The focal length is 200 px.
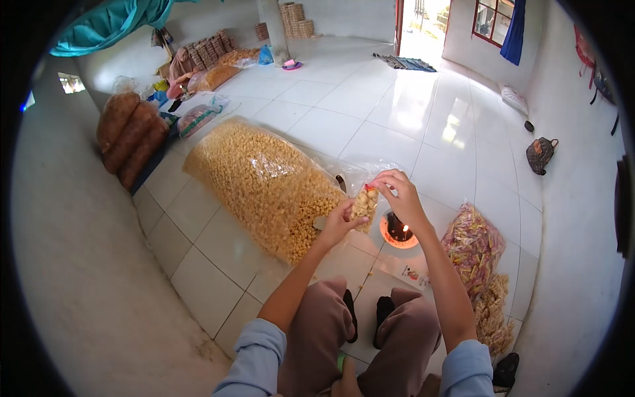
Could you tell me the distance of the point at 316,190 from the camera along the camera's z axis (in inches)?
33.65

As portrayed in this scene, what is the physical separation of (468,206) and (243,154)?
3.410 ft

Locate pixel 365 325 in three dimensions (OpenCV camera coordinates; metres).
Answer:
(0.163, 0.433, 0.634)

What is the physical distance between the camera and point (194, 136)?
141.9 centimetres

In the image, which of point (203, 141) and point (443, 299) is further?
point (203, 141)

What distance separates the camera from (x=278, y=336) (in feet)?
0.919

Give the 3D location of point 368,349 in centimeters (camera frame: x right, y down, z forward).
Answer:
(17.6, 52.8, 59.9)

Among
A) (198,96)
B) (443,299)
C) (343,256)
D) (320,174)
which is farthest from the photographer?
(198,96)

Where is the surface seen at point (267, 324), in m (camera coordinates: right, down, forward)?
(-0.088, 0.194, 0.285)

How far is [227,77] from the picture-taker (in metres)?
1.909

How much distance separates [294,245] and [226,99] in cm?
162.3

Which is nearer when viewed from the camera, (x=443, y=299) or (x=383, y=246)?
(x=443, y=299)

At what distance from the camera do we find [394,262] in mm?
753

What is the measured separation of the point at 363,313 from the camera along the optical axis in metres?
0.655

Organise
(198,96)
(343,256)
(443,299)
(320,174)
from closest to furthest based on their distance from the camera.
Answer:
(443,299)
(343,256)
(320,174)
(198,96)

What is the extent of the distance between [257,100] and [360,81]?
2.953ft

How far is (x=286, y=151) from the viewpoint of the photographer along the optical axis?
0.834 m

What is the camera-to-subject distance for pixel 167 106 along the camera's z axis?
193.0cm

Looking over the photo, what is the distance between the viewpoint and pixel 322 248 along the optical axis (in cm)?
40.1

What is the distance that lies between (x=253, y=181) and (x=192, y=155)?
0.425 meters

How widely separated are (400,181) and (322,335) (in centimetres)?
32.1

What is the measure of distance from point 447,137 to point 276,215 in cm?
275.7
